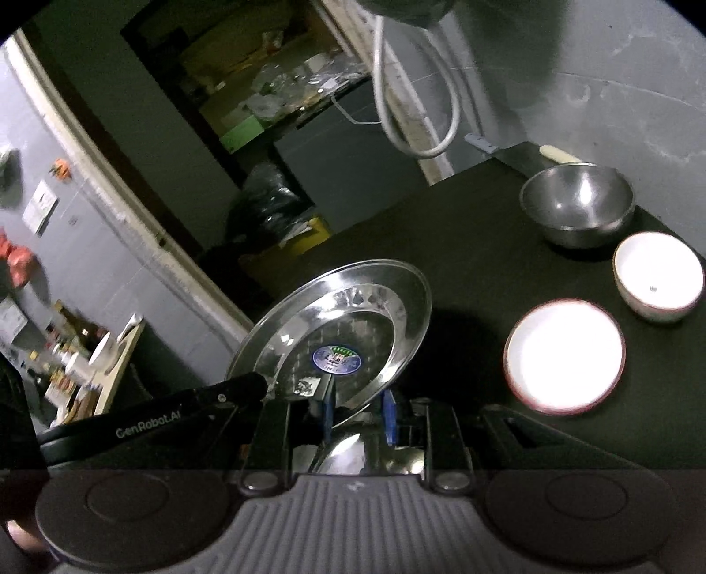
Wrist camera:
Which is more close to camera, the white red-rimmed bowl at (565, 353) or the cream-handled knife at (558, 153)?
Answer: the white red-rimmed bowl
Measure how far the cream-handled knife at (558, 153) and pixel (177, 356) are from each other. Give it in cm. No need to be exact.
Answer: 116cm
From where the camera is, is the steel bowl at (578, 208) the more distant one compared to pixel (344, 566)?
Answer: yes
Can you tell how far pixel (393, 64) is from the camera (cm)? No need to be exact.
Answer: 56cm
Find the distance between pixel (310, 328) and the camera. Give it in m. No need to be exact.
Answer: 0.23m
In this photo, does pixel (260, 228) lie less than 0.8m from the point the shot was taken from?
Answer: no
